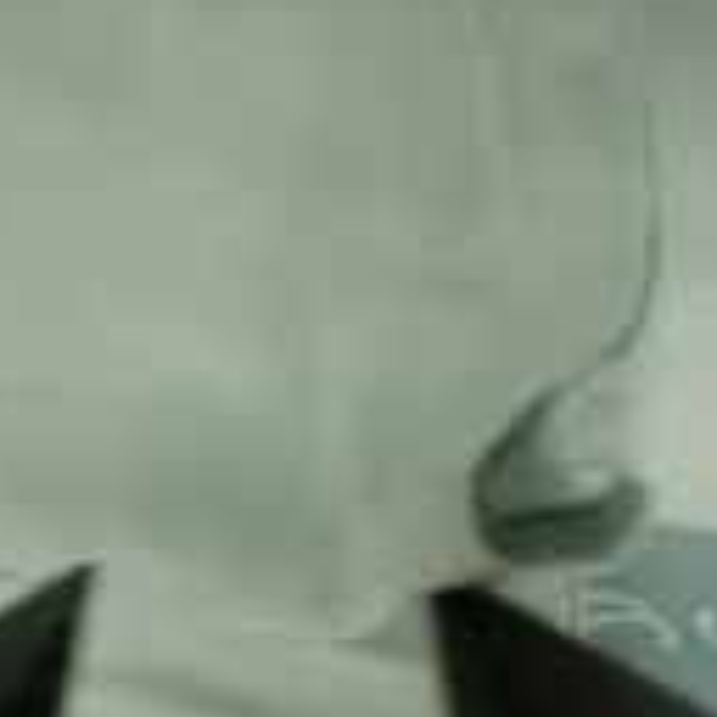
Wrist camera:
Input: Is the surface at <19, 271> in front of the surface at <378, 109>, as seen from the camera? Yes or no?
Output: no
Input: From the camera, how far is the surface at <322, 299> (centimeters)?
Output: 19.5 cm
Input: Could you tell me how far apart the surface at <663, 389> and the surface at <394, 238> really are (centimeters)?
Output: 4.3 cm
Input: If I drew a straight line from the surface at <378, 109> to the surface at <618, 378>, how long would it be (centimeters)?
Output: 5.0 cm
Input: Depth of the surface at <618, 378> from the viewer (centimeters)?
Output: 18.3 cm
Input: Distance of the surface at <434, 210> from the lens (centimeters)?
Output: 18.0 cm
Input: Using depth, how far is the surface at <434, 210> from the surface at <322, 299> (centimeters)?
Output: 2.5 cm
